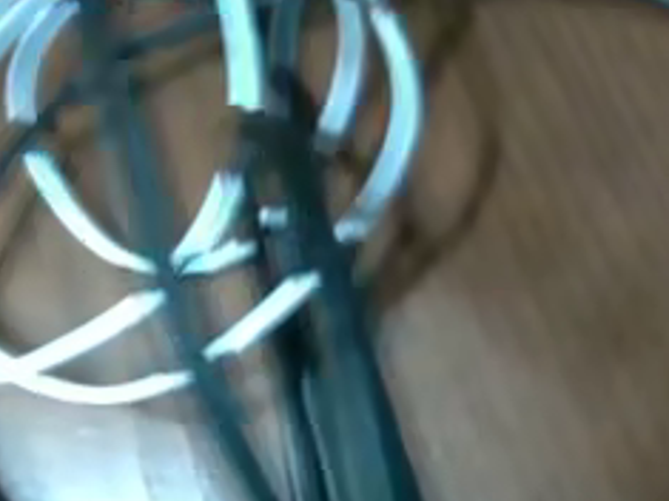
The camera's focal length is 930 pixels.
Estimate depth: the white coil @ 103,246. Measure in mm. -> 189
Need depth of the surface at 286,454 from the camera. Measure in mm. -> 165
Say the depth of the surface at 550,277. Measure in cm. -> 16.5
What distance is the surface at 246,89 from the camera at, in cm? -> 18.1
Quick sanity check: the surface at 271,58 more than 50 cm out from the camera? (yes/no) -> no
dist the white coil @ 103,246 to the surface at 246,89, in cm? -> 4.3
